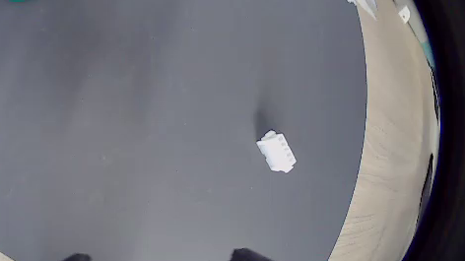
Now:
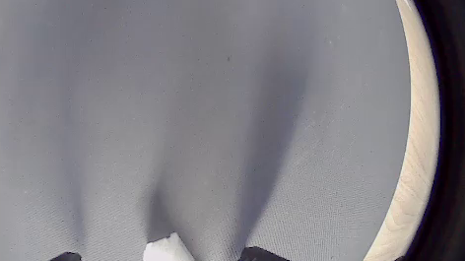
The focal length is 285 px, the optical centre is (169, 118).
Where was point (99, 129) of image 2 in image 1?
[228, 85]
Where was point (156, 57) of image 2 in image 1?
[247, 56]
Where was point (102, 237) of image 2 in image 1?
[231, 141]
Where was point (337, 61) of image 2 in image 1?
[315, 58]
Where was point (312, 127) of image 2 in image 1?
[308, 85]
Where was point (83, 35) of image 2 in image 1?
[213, 43]
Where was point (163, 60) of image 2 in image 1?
[250, 57]
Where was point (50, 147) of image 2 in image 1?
[202, 95]
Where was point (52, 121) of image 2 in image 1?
[203, 82]
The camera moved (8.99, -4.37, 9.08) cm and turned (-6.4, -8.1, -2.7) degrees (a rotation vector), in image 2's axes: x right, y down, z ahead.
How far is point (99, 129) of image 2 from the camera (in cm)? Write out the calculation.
In image 1: (228, 85)
Lens distortion: small
Without the rotation = (228, 85) rotated by (6.4, 8.1, 2.7) degrees = (276, 54)
Parallax in x = 276 - 99 = 177 px
Pixels from centre = 276 - 169 = 107 px
Depth = (focal length * move right - pixels from centre * move ahead) / parallax = (285 * 8.99 - 107 * 9.08) / 177 = (2562.15 - 971.56) / 177 = 1590.59 / 177 = 9.0 cm
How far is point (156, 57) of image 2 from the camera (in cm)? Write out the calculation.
In image 1: (247, 56)
Lens distortion: too large to triangulate
Estimated depth ≈ 8.6 cm
